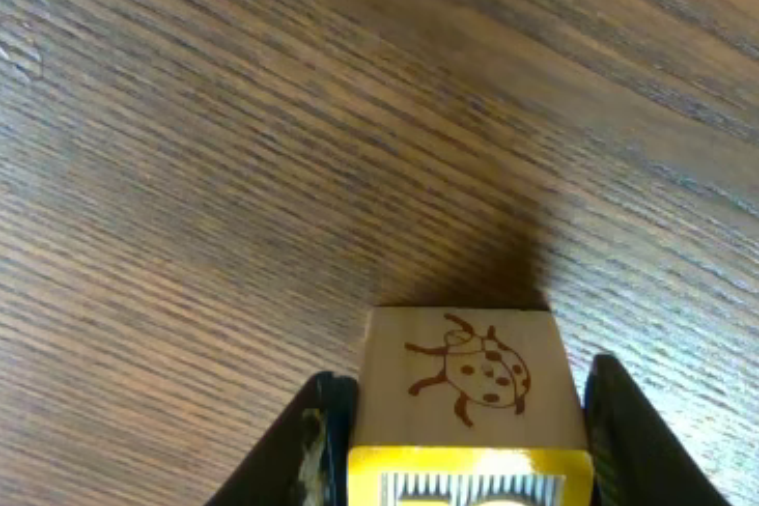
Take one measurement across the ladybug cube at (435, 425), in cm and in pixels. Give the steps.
Physical span ~ 2.8 cm
Edges: (355, 425), (583, 425)
Span in the image = 583 - 355 = 228 px
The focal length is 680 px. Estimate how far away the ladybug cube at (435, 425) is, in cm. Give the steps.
Depth = focal length * physical span / span in the image = 680 * 2.8 / 228 = 8.4 cm
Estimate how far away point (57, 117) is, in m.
0.09
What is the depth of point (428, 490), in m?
0.08
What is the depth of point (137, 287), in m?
0.10
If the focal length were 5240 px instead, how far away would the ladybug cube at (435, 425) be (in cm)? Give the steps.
Depth = focal length * physical span / span in the image = 5240 * 2.8 / 228 = 64.4 cm
